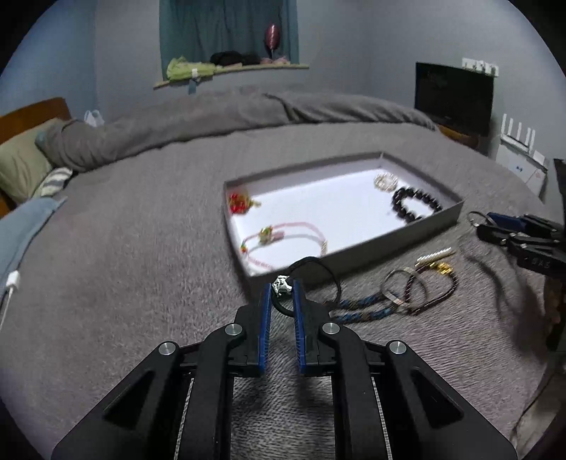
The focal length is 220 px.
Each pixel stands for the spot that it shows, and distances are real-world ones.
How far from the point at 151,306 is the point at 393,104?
107.3 centimetres

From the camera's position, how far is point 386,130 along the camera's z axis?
2.135 feet

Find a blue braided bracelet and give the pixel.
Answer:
(364, 308)

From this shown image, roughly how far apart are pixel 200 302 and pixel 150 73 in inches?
93.15

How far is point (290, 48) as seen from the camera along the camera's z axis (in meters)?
1.723

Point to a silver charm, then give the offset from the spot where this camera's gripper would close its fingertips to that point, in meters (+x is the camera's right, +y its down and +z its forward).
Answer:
[283, 285], offset (0.000, -0.004, -0.004)

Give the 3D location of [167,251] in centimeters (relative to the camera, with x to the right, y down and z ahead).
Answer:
(-13.8, 2.2, 23.4)

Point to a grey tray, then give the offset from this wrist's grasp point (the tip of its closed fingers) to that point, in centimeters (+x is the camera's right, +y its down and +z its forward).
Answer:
[399,243], offset (11.8, -2.4, 6.7)

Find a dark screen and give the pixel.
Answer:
(454,95)

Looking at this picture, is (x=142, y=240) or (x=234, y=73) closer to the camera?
(x=142, y=240)

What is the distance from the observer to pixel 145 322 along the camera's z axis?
0.158 meters

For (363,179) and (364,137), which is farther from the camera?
(364,137)

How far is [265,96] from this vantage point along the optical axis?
2.389 feet

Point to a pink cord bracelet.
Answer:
(286, 237)

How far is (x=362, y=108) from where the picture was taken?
2.395 ft

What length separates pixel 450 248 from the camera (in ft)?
0.655

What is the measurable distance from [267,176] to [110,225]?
283mm

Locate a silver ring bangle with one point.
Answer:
[399,287]

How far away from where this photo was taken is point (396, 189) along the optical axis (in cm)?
30.9

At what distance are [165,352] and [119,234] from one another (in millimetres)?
299

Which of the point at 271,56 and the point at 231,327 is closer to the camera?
the point at 231,327

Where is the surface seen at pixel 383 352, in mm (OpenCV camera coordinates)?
(37, 44, 66)

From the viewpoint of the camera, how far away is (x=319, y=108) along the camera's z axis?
69.9 centimetres
